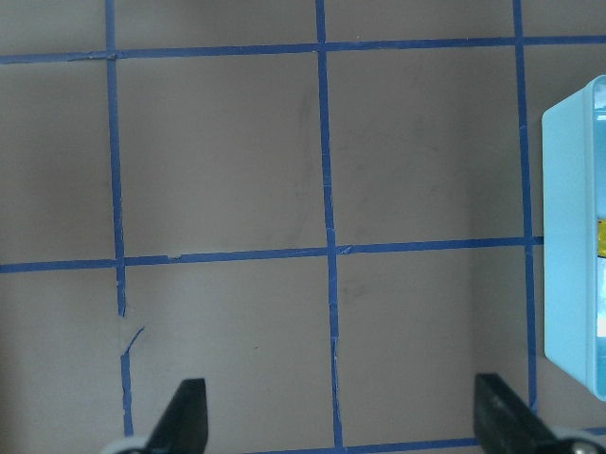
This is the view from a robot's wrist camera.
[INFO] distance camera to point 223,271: 0.515 m.
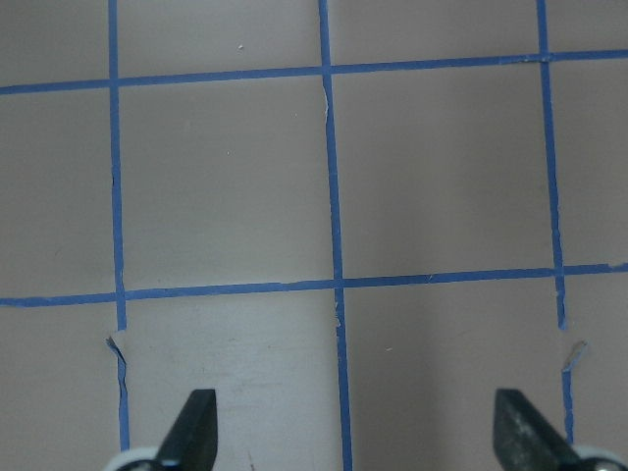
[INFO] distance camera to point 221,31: 0.517 m.
